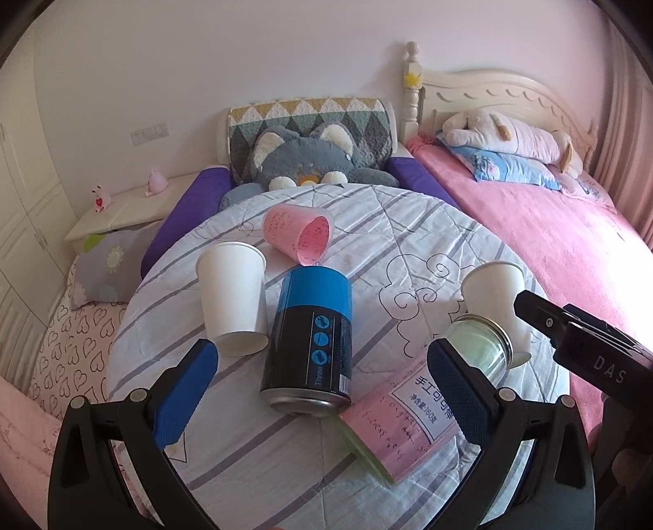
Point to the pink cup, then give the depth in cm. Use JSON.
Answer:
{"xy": [300, 238], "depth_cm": 27.1}

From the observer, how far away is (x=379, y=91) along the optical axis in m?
0.932

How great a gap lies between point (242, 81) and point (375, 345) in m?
1.158

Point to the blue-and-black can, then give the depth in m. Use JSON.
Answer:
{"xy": [312, 339], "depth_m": 0.163}

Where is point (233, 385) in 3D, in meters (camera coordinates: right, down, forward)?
(-0.079, 0.103, 0.188)

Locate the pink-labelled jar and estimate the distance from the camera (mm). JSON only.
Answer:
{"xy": [413, 413], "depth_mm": 119}

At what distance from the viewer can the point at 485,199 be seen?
691 millimetres

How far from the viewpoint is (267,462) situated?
14.2cm

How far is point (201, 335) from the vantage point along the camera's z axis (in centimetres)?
22.2

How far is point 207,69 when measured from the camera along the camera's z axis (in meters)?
0.778

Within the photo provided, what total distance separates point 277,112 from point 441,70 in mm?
800

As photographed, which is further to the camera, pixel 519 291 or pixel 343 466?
pixel 519 291

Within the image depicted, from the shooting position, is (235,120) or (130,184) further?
(130,184)

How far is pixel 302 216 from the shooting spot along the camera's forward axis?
0.268m

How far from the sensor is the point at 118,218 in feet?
2.929

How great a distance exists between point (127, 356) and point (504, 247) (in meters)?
0.508

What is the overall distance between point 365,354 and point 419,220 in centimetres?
22.8

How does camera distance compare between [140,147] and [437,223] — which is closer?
[437,223]

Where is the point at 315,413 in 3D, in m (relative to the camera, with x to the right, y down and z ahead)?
(-0.007, 0.103, 0.154)

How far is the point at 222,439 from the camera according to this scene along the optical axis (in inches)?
6.01
